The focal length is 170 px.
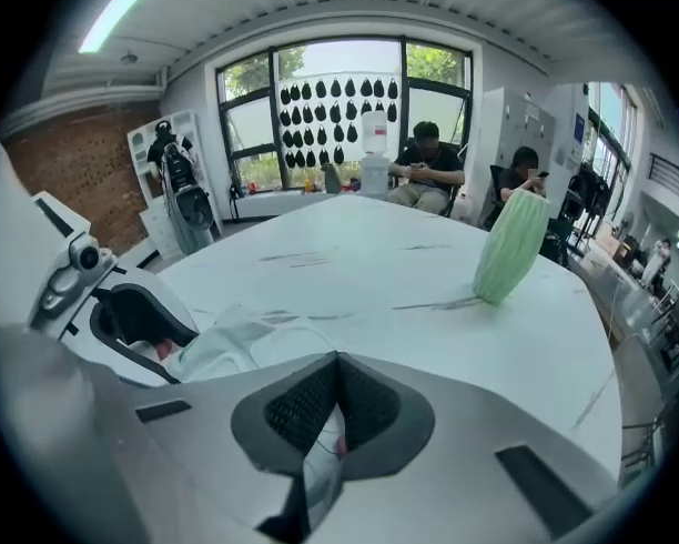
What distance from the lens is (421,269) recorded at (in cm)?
22.3

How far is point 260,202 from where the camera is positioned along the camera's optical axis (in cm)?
231.0

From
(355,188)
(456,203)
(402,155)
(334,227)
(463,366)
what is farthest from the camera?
(355,188)

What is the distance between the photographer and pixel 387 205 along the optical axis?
0.441 metres

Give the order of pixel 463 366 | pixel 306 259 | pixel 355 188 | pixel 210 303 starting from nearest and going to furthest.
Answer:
1. pixel 463 366
2. pixel 210 303
3. pixel 306 259
4. pixel 355 188

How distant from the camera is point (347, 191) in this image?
203.5 cm

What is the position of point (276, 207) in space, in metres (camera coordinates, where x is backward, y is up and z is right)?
(-2.331, 0.976, -0.944)

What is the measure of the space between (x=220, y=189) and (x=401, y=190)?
2.662 metres

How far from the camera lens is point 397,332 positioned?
0.152 meters

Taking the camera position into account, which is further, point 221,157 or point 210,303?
point 221,157

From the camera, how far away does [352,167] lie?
2.146 meters

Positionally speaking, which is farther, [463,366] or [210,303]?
[210,303]

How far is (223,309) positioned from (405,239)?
30.3 centimetres

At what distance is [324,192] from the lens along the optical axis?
215.1 centimetres

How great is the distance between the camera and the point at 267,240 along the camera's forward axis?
303 mm

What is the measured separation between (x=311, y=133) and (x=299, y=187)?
808mm

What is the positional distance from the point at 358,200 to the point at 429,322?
42.6 centimetres

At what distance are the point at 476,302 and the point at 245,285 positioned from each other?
0.985 feet

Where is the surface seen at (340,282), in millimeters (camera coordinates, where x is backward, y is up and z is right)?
(-210, -13, 1)

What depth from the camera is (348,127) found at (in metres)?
1.789

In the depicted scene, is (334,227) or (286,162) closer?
(334,227)

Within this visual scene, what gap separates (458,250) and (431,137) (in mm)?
1386

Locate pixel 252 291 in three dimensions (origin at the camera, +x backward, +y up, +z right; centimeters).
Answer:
(-20.1, -2.5, -11.3)
